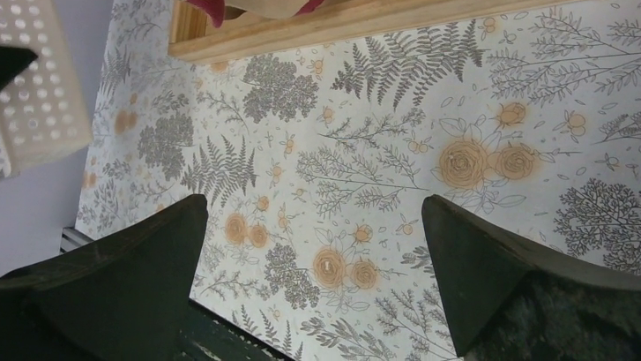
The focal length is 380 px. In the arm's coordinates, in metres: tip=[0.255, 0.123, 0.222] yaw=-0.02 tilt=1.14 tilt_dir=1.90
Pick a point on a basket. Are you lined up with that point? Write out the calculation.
Basket: at (31, 122)
Where the gripper would land if lowered vertically: (470, 205)
Error right in the picture ≈ -0.368 m
Error up in the picture ≈ 0.087 m
Picture right, in the arm's axes = (cos(yaw), sin(yaw)) = (cos(-0.02), sin(-0.02)) = (1.000, -0.020)
Picture up, in the arm's axes = (-sin(yaw), cos(yaw)) = (0.020, 1.000)
Move = error right * picture right + error up * picture up = -0.368 * (1.000, -0.020) + 0.087 * (0.020, 1.000) = (-0.366, 0.094) m
Target = tip + move = (0.255, 0.123) + (-0.366, 0.094) = (-0.111, 0.217) m
Distance to move = sqrt((-0.366)^2 + 0.094^2) = 0.378 m
Lined up (within 0.02 m)? 0.378 >= 0.02, so no
